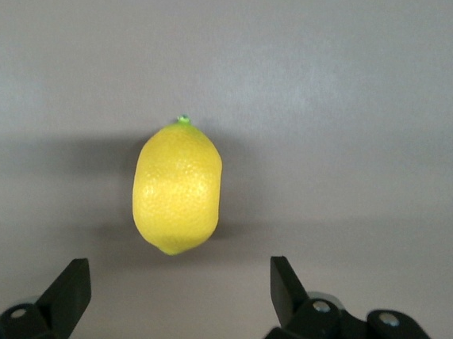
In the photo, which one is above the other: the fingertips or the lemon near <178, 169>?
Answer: the lemon near <178, 169>
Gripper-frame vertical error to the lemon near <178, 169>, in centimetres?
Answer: 4.5cm up
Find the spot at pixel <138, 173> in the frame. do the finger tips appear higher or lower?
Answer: lower
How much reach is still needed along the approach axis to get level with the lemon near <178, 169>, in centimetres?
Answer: 3.0cm
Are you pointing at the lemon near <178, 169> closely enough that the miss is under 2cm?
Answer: no
